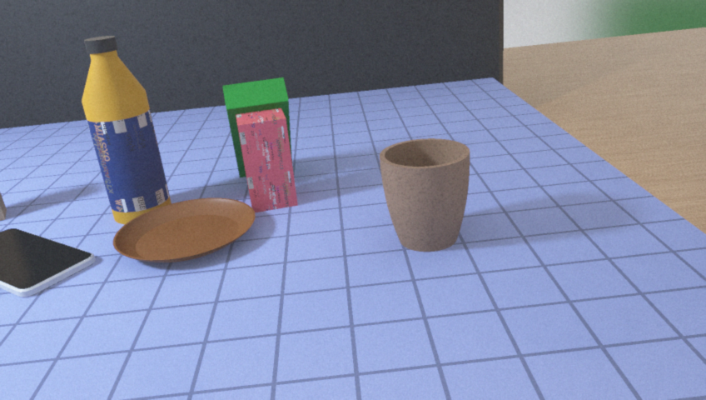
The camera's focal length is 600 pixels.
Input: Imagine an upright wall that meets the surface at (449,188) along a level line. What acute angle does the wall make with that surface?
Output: about 3 degrees
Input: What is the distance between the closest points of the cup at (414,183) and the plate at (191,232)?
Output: about 14 cm
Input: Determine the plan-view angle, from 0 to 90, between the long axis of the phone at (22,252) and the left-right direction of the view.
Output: about 33 degrees
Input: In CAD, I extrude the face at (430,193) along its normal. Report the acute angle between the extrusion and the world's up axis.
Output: about 86 degrees
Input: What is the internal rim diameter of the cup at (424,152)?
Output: about 7 cm
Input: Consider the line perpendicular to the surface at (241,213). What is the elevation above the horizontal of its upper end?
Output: about 57 degrees
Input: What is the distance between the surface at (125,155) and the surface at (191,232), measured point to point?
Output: about 11 cm
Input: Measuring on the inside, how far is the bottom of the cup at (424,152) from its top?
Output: about 8 cm
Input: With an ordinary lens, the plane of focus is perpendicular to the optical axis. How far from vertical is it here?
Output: about 23 degrees
